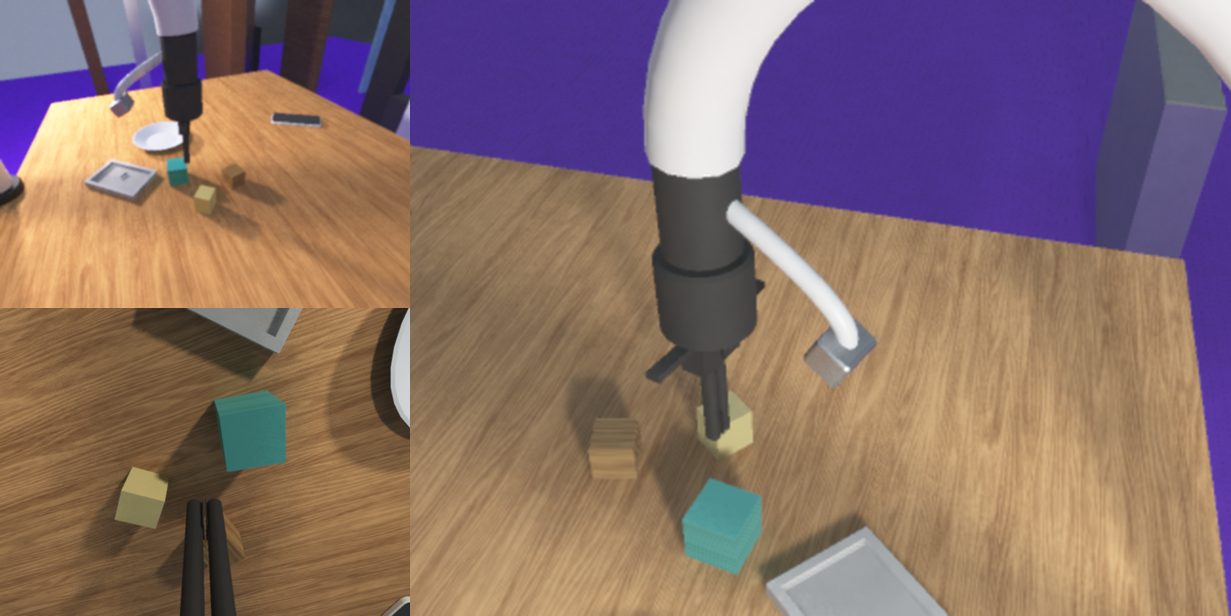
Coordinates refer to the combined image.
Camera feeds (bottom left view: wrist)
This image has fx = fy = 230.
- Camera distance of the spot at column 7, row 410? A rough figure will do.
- 18 cm
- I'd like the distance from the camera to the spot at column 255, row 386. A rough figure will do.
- 18 cm
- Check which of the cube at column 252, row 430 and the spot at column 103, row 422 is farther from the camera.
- the spot at column 103, row 422
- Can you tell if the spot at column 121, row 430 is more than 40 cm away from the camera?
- no
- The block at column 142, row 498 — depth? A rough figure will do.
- 18 cm
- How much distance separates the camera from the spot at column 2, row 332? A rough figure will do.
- 16 cm
